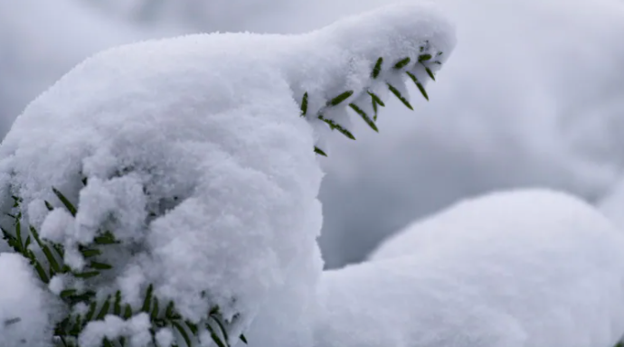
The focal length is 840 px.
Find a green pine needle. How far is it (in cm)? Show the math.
Position in the image: (336, 127)
Edge pixels: (318, 116), (354, 138)
Size in pixels = √((354 - 318)² + (138 - 116)²) = 42 px
Actual size ≈ 1.7 cm
Depth = focal length × actual size / size in pixels = 840 × 1.7 / 42 = 34.0 cm
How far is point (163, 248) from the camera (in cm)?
29.4
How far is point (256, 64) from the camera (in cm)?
32.9
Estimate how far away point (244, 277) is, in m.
0.30
